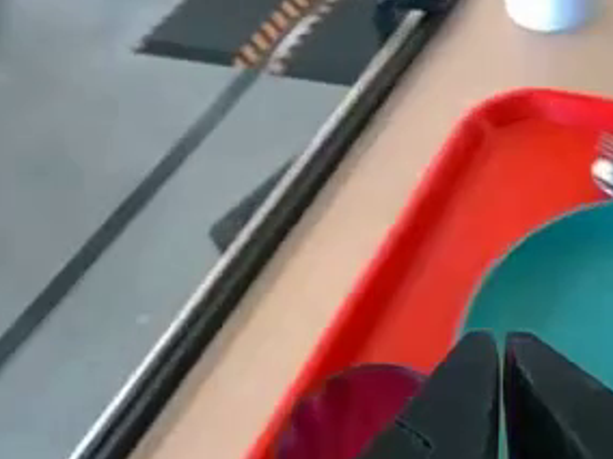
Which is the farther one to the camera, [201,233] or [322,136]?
[201,233]

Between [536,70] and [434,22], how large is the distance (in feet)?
0.465

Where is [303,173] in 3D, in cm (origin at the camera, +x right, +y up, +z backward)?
(0.0, 4.9, -62.0)

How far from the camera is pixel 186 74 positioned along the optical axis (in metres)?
2.576

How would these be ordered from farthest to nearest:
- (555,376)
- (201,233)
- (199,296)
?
(201,233), (199,296), (555,376)

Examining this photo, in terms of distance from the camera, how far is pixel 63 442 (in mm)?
1673

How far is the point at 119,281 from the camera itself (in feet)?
6.491

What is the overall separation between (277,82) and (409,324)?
1.959m

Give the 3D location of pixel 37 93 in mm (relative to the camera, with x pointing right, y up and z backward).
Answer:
(-959, 496, -2771)

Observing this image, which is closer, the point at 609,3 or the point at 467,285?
the point at 467,285

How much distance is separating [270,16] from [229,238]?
66.75 inches

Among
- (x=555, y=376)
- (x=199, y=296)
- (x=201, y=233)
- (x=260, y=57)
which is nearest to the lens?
(x=555, y=376)

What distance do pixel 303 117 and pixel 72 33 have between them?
1.294m

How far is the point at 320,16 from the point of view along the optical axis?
255.3 centimetres

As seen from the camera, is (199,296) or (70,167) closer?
(199,296)

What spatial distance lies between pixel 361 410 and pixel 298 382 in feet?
0.391

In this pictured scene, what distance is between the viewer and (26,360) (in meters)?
1.888

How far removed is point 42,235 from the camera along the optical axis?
2.217 meters

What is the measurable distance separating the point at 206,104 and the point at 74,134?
469 mm

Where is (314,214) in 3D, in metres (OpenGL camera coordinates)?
(0.009, 0.013, -0.602)

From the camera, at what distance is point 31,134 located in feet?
8.566

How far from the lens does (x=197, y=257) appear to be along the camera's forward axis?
194.6 centimetres

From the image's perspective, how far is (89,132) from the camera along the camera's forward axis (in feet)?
8.265
